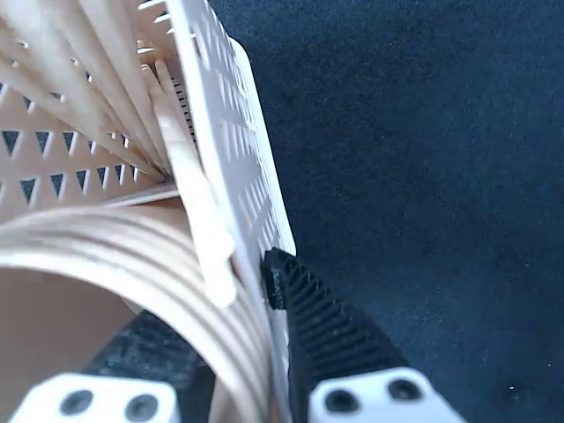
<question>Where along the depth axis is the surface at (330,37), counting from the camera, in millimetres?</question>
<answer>218 mm</answer>
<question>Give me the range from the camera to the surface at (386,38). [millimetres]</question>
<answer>218 mm</answer>
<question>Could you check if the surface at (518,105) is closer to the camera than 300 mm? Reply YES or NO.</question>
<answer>YES</answer>
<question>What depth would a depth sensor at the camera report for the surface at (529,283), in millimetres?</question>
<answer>246 mm</answer>
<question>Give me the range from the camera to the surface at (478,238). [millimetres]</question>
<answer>241 mm</answer>
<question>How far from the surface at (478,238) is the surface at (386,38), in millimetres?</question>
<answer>128 mm</answer>
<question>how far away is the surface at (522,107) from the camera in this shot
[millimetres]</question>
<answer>226 mm</answer>
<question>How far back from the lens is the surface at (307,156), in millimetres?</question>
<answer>228 mm</answer>
